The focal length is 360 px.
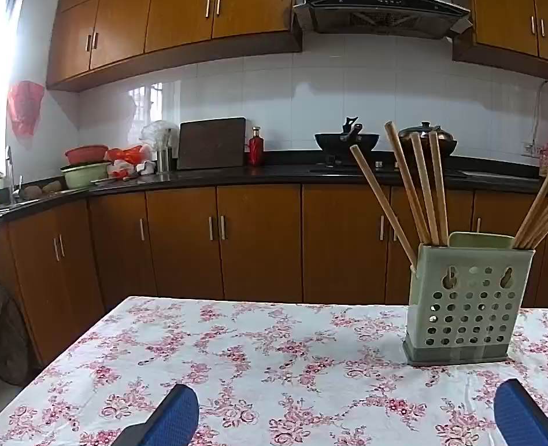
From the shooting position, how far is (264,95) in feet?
6.558

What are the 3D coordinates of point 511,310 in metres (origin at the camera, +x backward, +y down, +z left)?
(-0.317, 0.089, -0.257)

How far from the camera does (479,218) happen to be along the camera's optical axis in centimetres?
136.4

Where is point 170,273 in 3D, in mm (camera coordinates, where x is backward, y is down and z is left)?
(-1679, 229, 511)

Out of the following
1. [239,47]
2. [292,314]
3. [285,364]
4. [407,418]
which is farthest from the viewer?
[239,47]

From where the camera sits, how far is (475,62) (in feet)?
5.554

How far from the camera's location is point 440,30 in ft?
5.263

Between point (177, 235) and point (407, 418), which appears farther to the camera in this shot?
point (177, 235)

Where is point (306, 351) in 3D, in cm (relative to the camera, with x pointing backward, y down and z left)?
(-39.2, 14.7, -3.5)

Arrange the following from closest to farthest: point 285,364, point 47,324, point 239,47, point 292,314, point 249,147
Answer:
point 285,364 < point 292,314 < point 47,324 < point 239,47 < point 249,147

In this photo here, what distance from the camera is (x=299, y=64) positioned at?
1.930m

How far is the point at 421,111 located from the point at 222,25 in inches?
46.28

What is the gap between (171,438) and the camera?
90mm

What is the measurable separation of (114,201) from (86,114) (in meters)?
1.080

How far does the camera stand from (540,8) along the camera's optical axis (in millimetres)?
1256

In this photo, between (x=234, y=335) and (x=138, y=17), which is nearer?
(x=234, y=335)

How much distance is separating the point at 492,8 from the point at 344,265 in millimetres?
1529

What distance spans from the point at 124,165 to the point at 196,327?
186.4cm

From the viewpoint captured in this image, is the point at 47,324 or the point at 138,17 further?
the point at 138,17

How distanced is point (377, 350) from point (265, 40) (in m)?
1.725

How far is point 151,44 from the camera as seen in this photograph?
5.557ft

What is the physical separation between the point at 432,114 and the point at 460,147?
9.86 inches

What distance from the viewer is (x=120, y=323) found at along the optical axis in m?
0.480
